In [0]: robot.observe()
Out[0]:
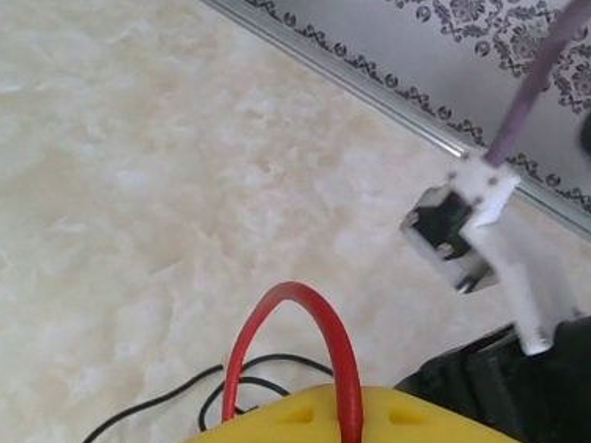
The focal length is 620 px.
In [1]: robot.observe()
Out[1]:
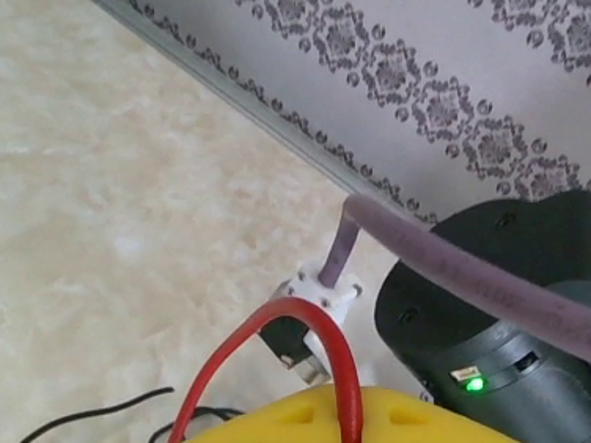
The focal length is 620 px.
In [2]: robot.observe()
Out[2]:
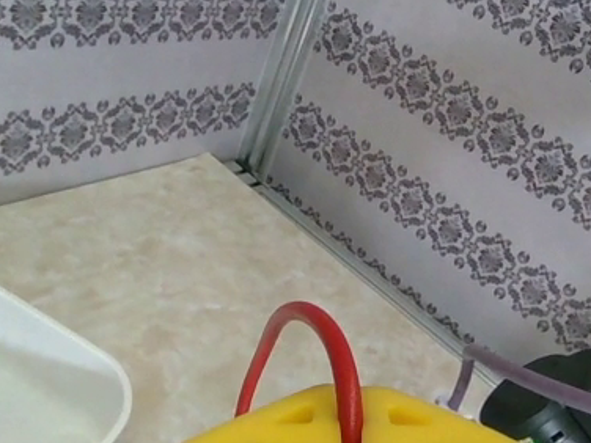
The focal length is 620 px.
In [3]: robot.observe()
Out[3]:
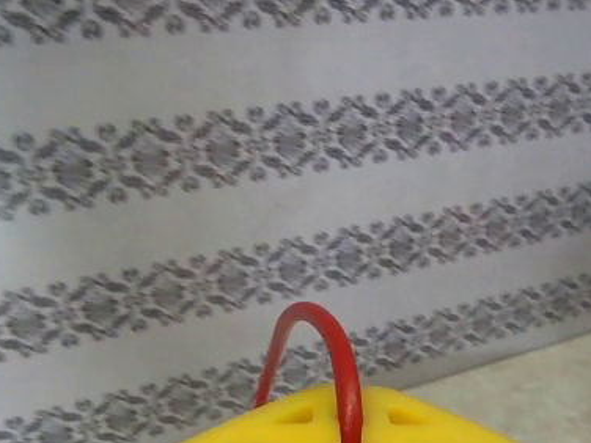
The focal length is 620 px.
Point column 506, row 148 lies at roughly 632 millimetres from the camera.
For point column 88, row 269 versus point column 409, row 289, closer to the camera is point column 88, row 269.
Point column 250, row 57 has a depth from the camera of 504 millimetres.
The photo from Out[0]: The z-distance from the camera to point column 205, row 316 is 363 millimetres.
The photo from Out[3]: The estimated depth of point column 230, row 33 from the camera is 490 millimetres.
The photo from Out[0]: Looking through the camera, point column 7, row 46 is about 449 millimetres away.
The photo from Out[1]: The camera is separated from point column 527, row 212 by 165 millimetres.
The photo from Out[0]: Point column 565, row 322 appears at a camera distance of 221 millimetres.
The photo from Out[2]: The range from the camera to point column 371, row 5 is 720 millimetres.
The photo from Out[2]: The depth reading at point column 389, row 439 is 75 millimetres.
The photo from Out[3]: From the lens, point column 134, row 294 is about 570 millimetres away.
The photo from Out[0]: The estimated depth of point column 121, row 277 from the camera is 366 millimetres.
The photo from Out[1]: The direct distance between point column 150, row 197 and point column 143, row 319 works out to 105 millimetres.
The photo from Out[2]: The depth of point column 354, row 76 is 763 millimetres.
